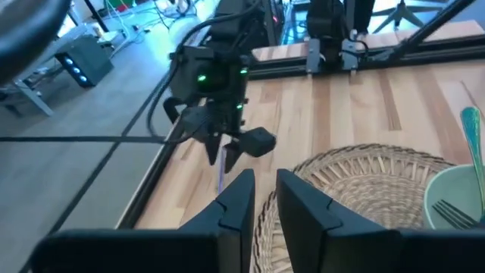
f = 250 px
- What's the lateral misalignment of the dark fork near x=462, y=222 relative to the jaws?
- Approximately 10.4 in to the right.
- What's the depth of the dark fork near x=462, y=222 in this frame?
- Maybe 12.0 in.
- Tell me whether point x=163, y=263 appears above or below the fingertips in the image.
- In the image, point x=163, y=263 is below the fingertips.
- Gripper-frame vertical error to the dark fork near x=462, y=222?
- Target offset 5.8 in down.
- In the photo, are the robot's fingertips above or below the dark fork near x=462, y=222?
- The robot's fingertips appear above the dark fork near x=462, y=222 in the photo.
